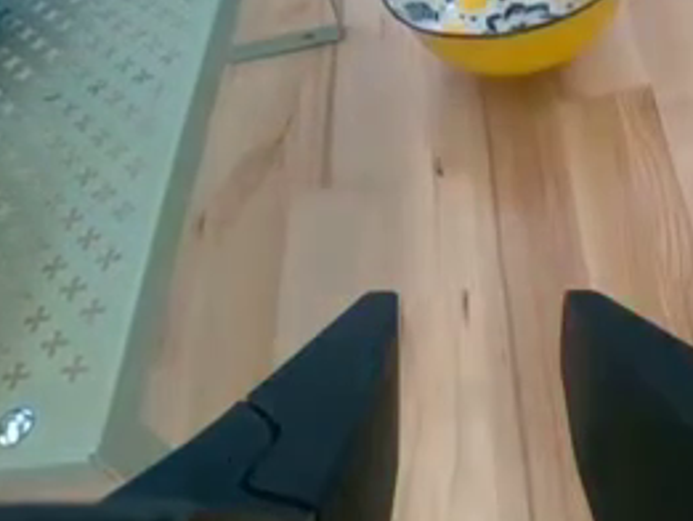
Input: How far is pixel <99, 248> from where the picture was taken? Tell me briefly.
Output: Its depth is about 229mm.
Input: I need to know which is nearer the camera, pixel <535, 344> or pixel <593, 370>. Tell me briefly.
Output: Pixel <593, 370> is nearer.
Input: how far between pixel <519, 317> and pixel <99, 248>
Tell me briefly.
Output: Around 170mm.
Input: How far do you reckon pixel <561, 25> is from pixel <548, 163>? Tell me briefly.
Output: About 61mm, straight-line.
